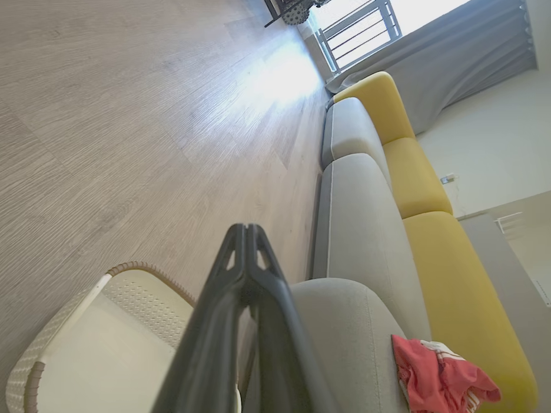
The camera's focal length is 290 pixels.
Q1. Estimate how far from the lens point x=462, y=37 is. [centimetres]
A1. Somewhere near 323.8 cm.

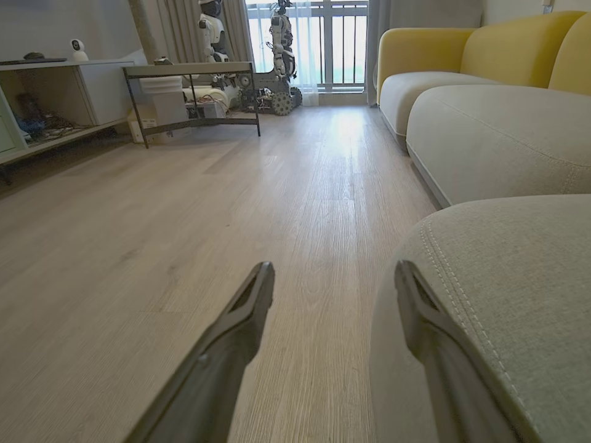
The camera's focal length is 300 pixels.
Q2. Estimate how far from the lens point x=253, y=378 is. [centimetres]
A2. Somewhere near 54.3 cm.

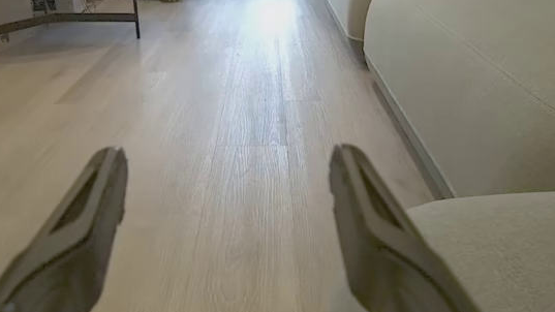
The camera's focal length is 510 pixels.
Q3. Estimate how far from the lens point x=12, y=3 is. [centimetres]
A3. Somewhere near 215.3 cm.

